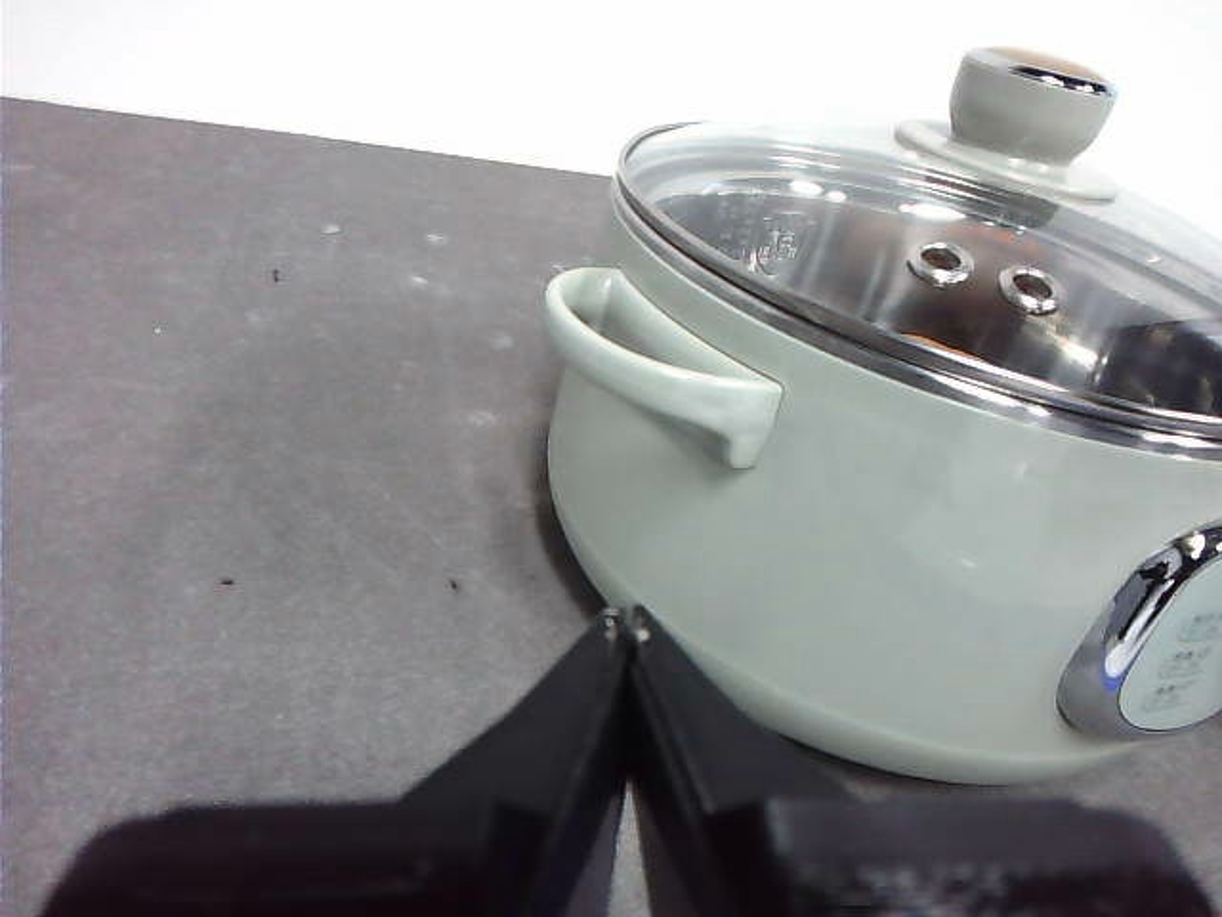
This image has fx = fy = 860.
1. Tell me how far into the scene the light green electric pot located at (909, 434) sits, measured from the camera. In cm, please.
The distance from the camera to the light green electric pot located at (909, 434) is 21.3 cm.
